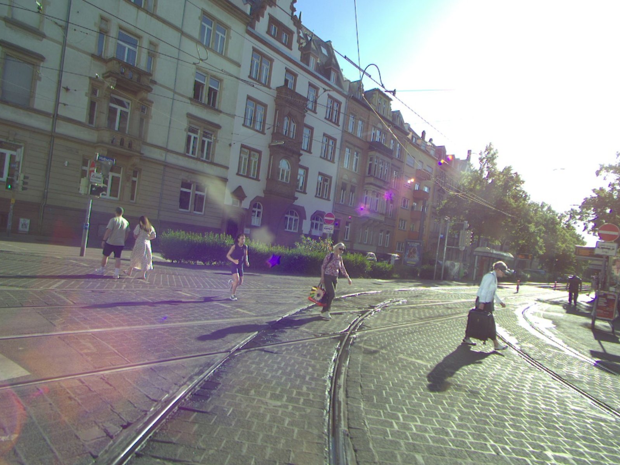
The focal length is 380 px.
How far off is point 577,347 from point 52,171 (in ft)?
80.5

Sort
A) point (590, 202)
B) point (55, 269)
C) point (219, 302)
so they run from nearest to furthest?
point (219, 302), point (55, 269), point (590, 202)

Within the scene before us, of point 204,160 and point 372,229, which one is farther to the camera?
point 372,229

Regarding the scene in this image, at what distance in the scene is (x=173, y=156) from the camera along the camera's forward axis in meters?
26.4

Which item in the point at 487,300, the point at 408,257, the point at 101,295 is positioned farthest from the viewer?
the point at 408,257

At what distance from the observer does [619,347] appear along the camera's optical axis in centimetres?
1080

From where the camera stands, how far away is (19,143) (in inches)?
788

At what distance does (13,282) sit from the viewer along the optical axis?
832 cm

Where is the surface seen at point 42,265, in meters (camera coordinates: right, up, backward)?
(-7.92, -0.94, -11.19)

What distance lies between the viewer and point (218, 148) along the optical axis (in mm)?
29201

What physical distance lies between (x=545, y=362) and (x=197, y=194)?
992 inches

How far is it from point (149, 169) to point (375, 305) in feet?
62.2

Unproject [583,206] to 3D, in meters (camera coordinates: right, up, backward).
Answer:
(23.13, 2.10, -32.70)

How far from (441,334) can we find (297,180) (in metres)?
28.3

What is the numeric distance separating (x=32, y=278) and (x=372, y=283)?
15362 mm

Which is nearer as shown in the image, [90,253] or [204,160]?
[90,253]

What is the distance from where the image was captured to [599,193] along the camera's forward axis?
3213 cm

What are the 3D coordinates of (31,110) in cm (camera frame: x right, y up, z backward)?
(-1462, 617, -2006)

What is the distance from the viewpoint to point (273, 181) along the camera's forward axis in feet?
107

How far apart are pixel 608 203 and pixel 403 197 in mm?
23909

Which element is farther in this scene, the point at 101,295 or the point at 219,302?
the point at 219,302

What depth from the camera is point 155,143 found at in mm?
25194

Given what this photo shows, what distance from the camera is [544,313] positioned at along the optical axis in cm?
1736
